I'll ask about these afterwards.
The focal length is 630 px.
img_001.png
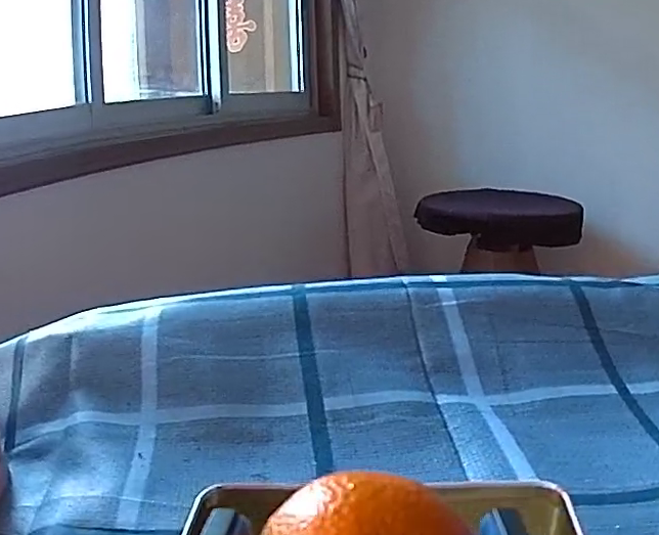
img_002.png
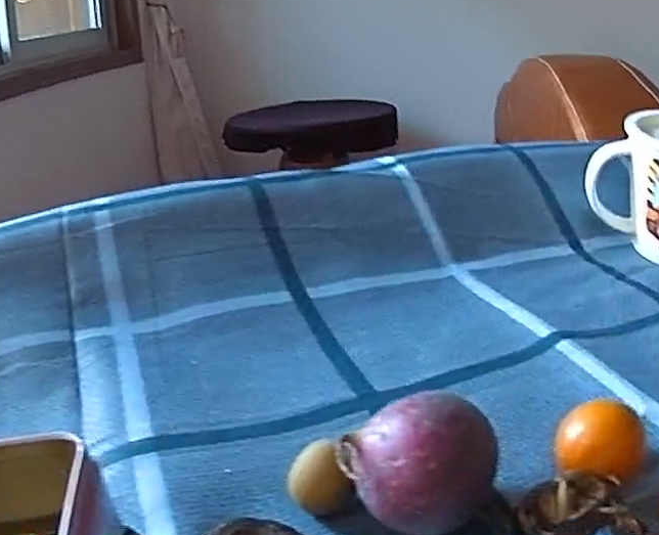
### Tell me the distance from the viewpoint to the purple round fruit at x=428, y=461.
Approx. 0.18 metres.

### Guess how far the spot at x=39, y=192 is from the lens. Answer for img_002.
Approx. 1.70 metres.

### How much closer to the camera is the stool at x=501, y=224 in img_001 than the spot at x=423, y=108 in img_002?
0.42 metres.

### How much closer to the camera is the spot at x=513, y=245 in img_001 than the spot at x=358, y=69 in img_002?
0.37 metres.

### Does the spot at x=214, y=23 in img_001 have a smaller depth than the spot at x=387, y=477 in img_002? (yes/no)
No.

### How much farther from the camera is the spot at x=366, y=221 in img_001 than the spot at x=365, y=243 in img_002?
2.11 metres.

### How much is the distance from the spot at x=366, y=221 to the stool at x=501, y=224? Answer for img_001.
Approx. 0.63 metres.

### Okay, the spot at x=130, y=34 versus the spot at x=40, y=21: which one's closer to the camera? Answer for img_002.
The spot at x=40, y=21.

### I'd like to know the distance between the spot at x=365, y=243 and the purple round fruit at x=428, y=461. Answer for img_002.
Approx. 0.23 metres.

